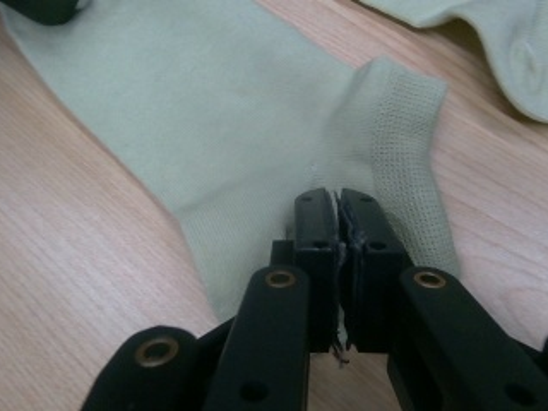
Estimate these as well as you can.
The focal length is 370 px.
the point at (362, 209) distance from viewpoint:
9 centimetres
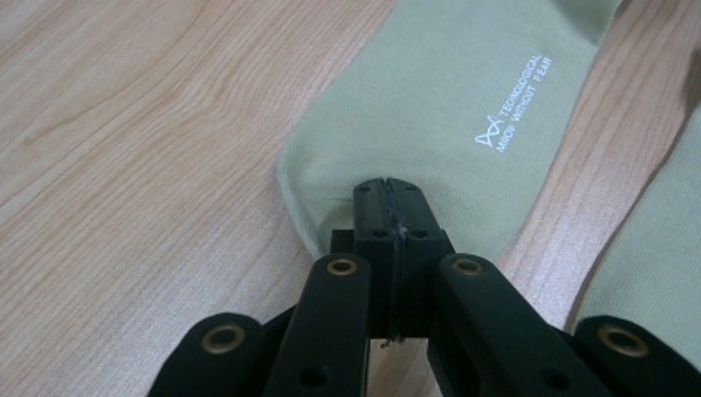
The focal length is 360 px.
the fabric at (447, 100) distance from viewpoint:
12 centimetres
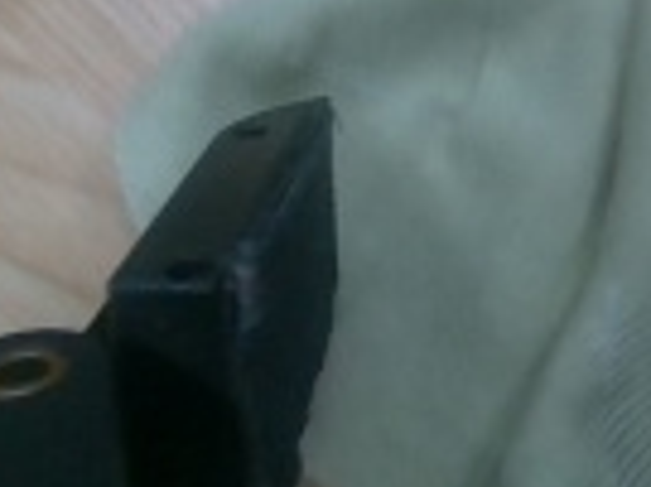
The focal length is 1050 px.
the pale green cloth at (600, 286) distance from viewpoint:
9 centimetres
